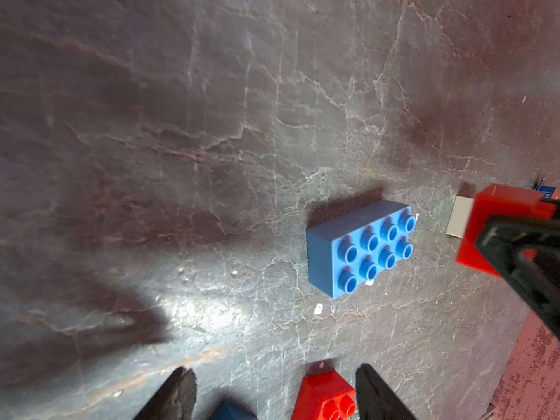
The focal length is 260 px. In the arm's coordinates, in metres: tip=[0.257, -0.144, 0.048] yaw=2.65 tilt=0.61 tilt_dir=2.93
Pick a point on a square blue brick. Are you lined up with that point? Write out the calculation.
Square blue brick: pixel (357, 246)
Spot straight below the gripper: (229, 324)
Gap right in the picture ≈ 0.062 m
Gap up in the picture ≈ 0.031 m
Picture right, in the arm's axes = (cos(yaw), sin(yaw)) = (cos(2.65), sin(2.65)) = (-0.882, 0.472)
Picture up, in the arm's axes = (-sin(yaw), cos(yaw)) = (-0.472, -0.882)
Move = gap right * picture right + gap up * picture up = 0.062 * (-0.882, 0.472) + 0.031 * (-0.472, -0.882) = (-0.069, 0.002) m
Goal = tip + move = (0.257, -0.144) + (-0.069, 0.002) = (0.188, -0.142) m
Distance to move = sqrt((-0.069)^2 + 0.002^2) = 0.069 m
Lined up (within 0.02 m)? 0.069 >= 0.02, so no
